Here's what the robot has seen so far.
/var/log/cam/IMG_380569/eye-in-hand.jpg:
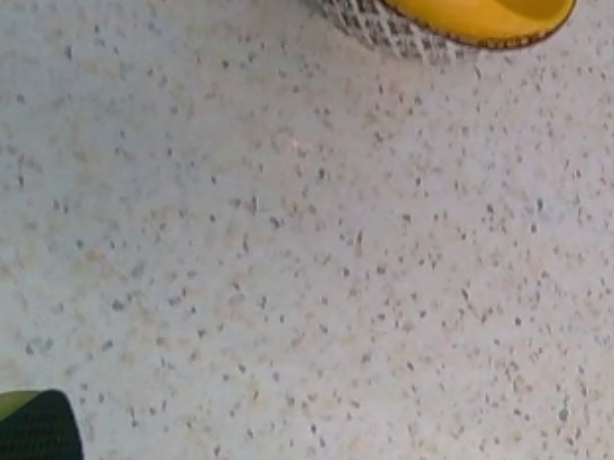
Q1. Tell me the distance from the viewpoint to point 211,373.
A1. The depth is 24.1 cm.

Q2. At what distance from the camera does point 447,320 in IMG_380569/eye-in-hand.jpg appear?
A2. Roughly 27.9 cm from the viewpoint.

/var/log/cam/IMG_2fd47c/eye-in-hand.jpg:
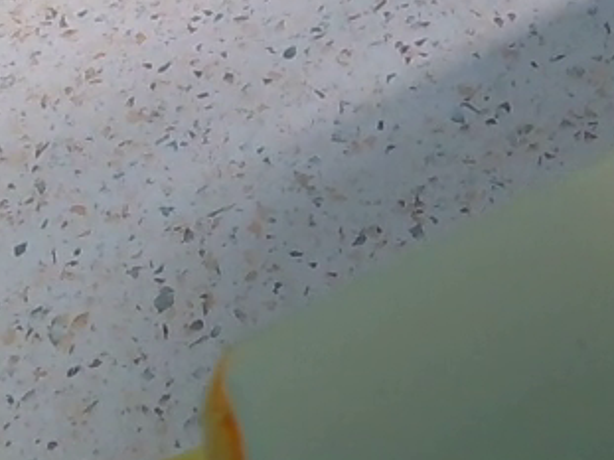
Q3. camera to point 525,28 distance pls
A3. Point 525,28 sits about 16.5 cm away.

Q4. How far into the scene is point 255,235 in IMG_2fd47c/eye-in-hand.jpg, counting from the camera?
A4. The depth is 16.7 cm.

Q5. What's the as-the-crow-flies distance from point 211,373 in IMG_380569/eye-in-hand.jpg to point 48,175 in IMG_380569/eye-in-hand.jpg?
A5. About 7.5 cm, straight-line.

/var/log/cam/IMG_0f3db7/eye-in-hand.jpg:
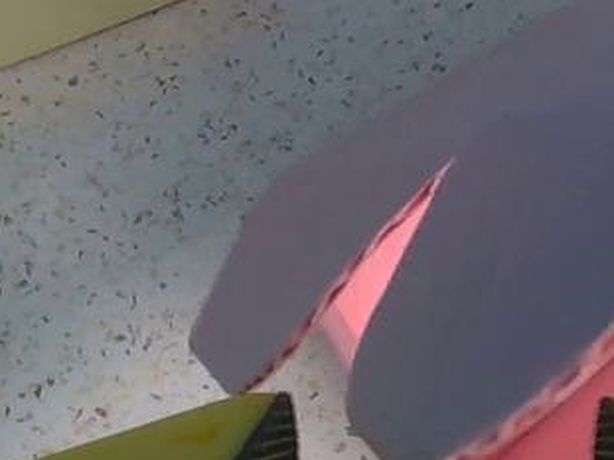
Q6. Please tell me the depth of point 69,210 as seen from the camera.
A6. Roughly 25.3 cm from the viewpoint.

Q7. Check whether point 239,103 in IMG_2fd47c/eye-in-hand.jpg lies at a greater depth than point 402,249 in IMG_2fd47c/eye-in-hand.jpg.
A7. yep

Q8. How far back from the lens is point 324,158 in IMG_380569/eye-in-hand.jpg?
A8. 27.6 cm.

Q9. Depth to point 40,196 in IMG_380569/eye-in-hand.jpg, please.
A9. Roughly 23.5 cm from the viewpoint.

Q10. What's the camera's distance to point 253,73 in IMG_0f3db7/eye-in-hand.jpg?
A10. Looks like 26.3 cm.

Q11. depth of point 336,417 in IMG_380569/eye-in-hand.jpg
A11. 25.3 cm or so.

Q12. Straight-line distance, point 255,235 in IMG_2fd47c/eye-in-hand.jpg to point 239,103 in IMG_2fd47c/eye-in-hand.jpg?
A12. ~3.4 cm

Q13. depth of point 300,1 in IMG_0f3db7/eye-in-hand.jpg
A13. The depth is 26.9 cm.

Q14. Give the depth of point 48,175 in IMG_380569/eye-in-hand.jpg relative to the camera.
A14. 23.7 cm, roughly.

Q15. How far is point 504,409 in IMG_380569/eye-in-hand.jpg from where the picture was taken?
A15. It's 27.9 cm away.

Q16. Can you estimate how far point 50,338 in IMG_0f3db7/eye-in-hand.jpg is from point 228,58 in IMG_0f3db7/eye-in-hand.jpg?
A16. roughly 10.3 cm

